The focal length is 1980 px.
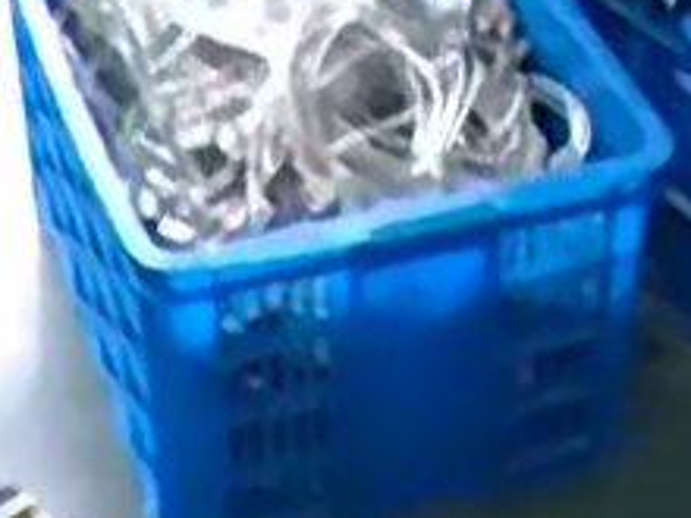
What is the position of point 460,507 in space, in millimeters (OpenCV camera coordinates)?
(88, 189, 1520)

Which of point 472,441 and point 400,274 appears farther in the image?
point 472,441

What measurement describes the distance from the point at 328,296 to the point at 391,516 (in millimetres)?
228

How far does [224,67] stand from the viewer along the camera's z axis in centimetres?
152.7

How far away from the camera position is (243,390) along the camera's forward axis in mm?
1418

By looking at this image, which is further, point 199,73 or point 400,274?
point 199,73

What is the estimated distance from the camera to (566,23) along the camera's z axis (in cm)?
149.6

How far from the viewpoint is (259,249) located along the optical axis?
134.2 centimetres

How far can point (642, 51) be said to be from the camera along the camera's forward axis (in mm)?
1511

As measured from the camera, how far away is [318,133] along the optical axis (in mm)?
1455

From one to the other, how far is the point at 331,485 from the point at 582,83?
352 millimetres

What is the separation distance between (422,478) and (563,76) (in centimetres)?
32.3

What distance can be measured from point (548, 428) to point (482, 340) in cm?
11.5

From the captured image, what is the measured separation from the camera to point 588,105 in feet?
4.737

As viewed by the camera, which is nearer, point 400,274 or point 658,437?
point 400,274

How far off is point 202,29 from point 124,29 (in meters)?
0.075

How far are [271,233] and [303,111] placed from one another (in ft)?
0.456

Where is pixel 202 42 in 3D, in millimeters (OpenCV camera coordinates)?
(-112, -170, 1548)

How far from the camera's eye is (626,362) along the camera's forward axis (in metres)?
1.505

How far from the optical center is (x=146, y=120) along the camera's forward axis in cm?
147.8

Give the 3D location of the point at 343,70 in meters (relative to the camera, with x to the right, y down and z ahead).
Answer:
(-0.001, -0.142, 1.482)
